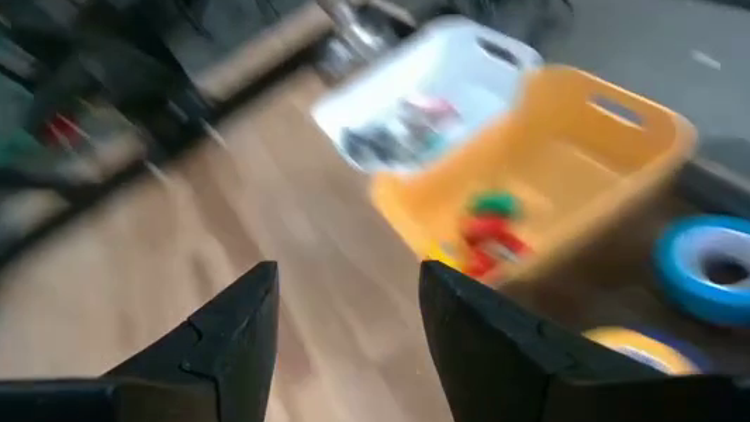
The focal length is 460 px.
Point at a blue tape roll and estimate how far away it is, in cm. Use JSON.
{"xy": [705, 239], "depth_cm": 28.1}
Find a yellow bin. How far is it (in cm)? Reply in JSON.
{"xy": [590, 145], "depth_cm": 39.6}
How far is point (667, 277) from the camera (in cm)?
27.6
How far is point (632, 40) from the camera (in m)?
1.66
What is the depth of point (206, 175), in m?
0.65
